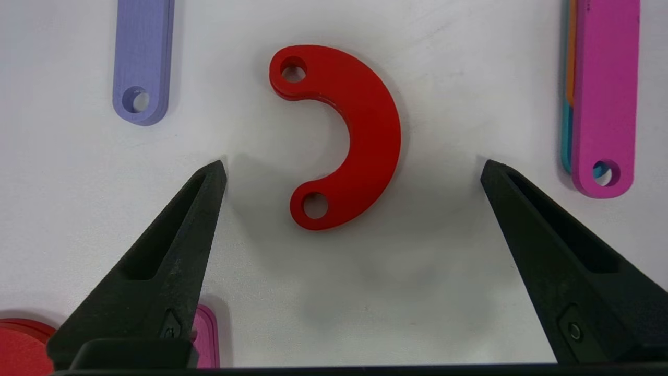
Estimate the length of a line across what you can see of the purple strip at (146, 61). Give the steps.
Actual size ≈ 2.0 cm
Opposite edges: (114, 60), (170, 63)
Apparent size = √((170 - 114)² + (63 - 60)²) = 56 px
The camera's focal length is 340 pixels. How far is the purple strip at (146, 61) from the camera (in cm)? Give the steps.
Distance = focal length × actual size / apparent size = 340 × 2.0 / 56 = 12.1 cm
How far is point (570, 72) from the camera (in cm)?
12.4
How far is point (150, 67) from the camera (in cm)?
12.4
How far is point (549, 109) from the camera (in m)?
0.13
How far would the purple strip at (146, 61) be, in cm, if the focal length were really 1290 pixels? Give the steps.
Distance = focal length × actual size / apparent size = 1290 × 2.0 / 56 = 46.1 cm
